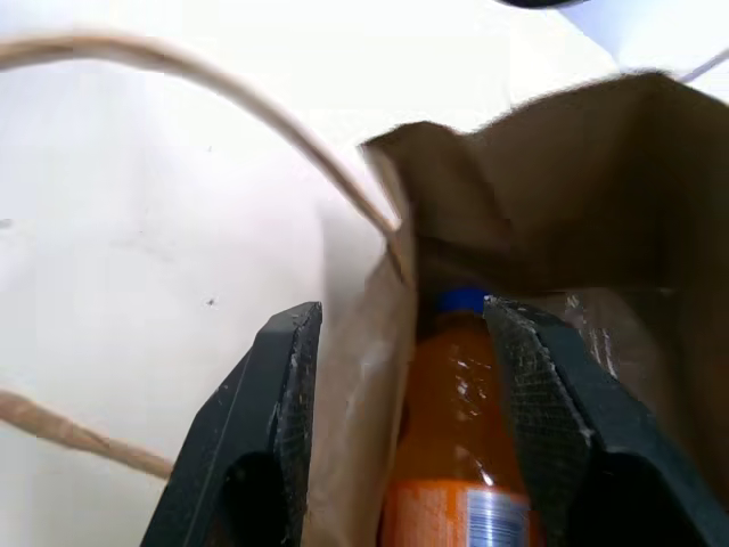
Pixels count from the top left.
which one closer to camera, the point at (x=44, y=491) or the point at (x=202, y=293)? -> point at (x=44, y=491)
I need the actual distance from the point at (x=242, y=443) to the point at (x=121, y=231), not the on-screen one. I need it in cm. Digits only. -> 13.4
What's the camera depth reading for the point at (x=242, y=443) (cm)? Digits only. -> 6.1
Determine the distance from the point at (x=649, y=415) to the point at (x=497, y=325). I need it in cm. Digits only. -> 3.5
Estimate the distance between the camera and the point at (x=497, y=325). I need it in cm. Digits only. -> 9.2
